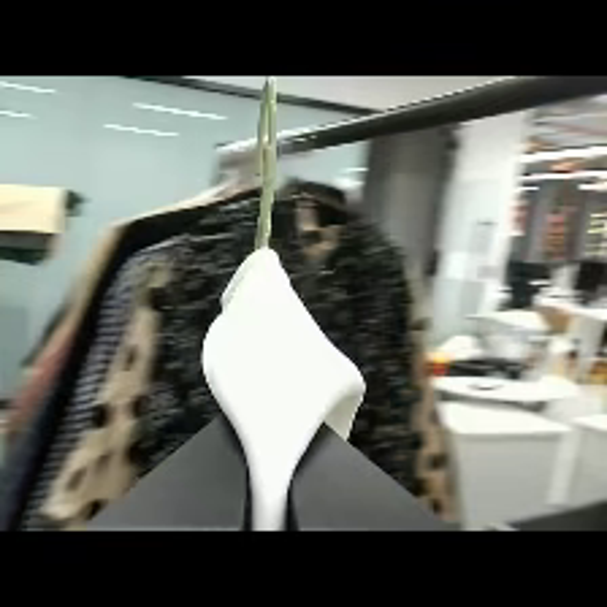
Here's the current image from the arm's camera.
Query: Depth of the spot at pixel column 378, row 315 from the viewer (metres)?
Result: Looks like 0.87 metres.
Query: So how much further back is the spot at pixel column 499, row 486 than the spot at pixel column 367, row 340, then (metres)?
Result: About 2.00 metres further away.
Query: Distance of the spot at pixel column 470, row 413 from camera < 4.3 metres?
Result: yes
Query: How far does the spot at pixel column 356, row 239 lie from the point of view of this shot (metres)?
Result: Depth: 0.87 metres.
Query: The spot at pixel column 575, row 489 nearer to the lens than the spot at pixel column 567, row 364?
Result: yes
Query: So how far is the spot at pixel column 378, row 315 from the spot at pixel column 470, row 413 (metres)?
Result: About 2.55 metres.
